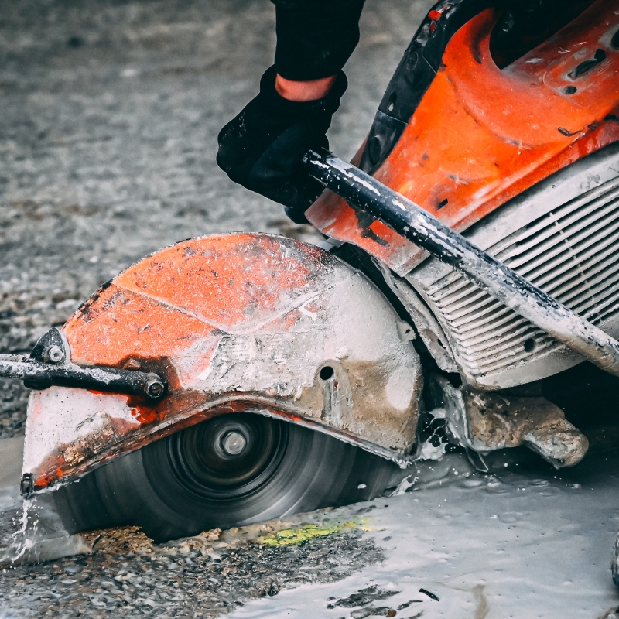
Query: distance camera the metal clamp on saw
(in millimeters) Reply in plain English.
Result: In this image, the depth of the metal clamp on saw is roughly 1106 mm.
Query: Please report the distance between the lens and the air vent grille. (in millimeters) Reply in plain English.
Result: The air vent grille sits 1159 mm from the camera.
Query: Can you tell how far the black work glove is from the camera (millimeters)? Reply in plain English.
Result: The camera sees the black work glove at a depth of 1153 mm.
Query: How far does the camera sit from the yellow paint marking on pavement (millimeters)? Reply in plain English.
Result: The yellow paint marking on pavement has a depth from the camera of 1198 mm.
